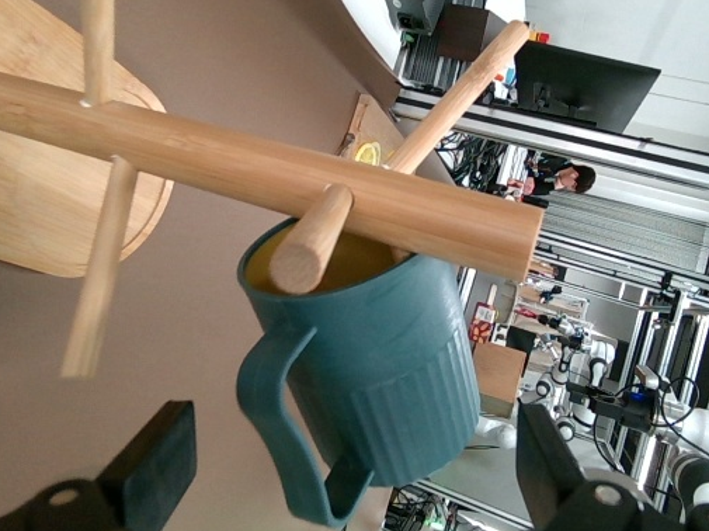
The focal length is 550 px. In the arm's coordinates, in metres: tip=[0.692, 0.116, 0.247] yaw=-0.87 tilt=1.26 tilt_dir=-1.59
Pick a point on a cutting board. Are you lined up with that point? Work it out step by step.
Cutting board: at (18, 200)
Spot straight below the gripper: (283, 383)
Error right in the picture ≈ 0.062 m (as if seen from straight overhead; perspective puts the point's pixel left of the landing spot)
Error up in the picture ≈ -0.049 m (as if seen from straight overhead; perspective puts the point's pixel above the landing spot)
Picture right, in the arm's axes = (cos(yaw), sin(yaw)) = (cos(-0.87), sin(-0.87)) = (0.645, -0.764)
Picture up, in the arm's axes = (-sin(yaw), cos(yaw)) = (0.764, 0.645)
Move = error right × picture right + error up × picture up = 0.062 × (0.645, -0.764) + (-0.049) × (0.764, 0.645) = (0.003, -0.079) m
Goal = tip + move = (0.692, 0.116) + (0.003, -0.079) = (0.695, 0.037) m
Distance to move = √(0.003² + (-0.079)²) = 0.079 m
Lined up (within 0.02 m)? 0.079 ≥ 0.02, so no
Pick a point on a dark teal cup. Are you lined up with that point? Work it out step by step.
Dark teal cup: at (371, 356)
Spot straight below the gripper: (283, 383)
Error right in the picture ≈ 0.023 m
Error up in the picture ≈ -0.008 m (as if seen from straight overhead; perspective puts the point's pixel above the landing spot)
Picture right, in the arm's axes = (cos(yaw), sin(yaw)) = (cos(-0.87), sin(-0.87)) = (0.645, -0.764)
Picture up, in the arm's axes = (-sin(yaw), cos(yaw)) = (0.764, 0.645)
Move = error right × picture right + error up × picture up = 0.023 × (0.645, -0.764) + (-0.008) × (0.764, 0.645) = (0.009, -0.023) m
Goal = tip + move = (0.692, 0.116) + (0.009, -0.023) = (0.701, 0.093) m
Distance to move = √(0.009² + (-0.023)²) = 0.025 m
Lined up (within 0.02 m)? 0.025 ≥ 0.02, so no
